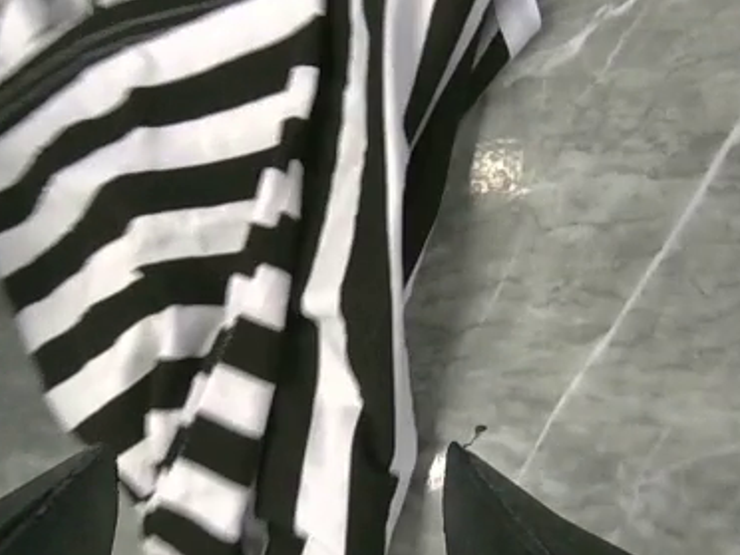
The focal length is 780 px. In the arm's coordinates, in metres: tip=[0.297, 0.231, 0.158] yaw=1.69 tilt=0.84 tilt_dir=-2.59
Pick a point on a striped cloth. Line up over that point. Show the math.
Striped cloth: pixel (197, 150)
Where the gripper would land: (470, 370)
Offset right in the image ≈ -0.098 m
Offset up in the image ≈ 0.081 m
Image right, in the arm's axes = (cos(yaw), sin(yaw)) = (cos(1.69), sin(1.69)) = (-0.119, 0.993)
Image up, in the arm's axes = (-sin(yaw), cos(yaw)) = (-0.993, -0.119)
Move = offset right * image right + offset up * image up = -0.098 * (-0.119, 0.993) + 0.081 * (-0.993, -0.119) = (-0.069, -0.107) m
New position = tip + move = (0.297, 0.231) + (-0.069, -0.107) = (0.228, 0.124) m
Distance to move = sqrt((-0.069)^2 + (-0.107)^2) = 0.127 m
Lined up before moving (within 0.02 m)? 0.127 >= 0.02, so no
